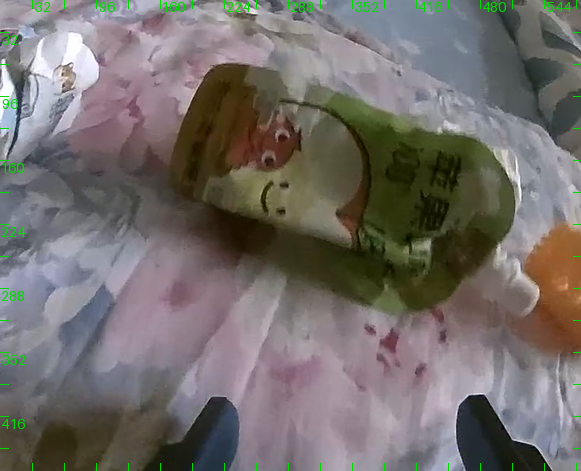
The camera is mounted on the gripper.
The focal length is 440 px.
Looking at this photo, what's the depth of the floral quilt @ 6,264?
132 mm
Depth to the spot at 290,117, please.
147 mm
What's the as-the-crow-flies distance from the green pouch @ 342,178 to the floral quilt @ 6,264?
123 mm
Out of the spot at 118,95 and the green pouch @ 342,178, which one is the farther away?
the spot at 118,95
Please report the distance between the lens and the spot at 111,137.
182 mm
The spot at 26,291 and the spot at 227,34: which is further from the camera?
the spot at 227,34
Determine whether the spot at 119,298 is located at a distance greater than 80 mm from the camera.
yes
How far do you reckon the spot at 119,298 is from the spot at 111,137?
80 mm
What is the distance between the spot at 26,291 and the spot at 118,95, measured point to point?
111 mm
